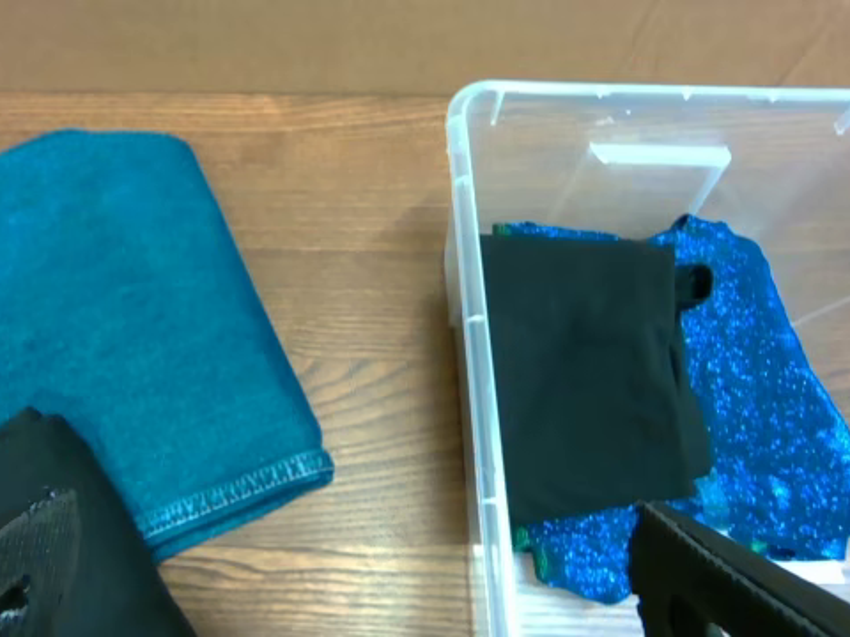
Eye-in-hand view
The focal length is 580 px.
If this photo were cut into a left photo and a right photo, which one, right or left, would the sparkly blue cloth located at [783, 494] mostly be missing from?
left

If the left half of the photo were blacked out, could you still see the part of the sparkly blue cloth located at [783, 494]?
yes

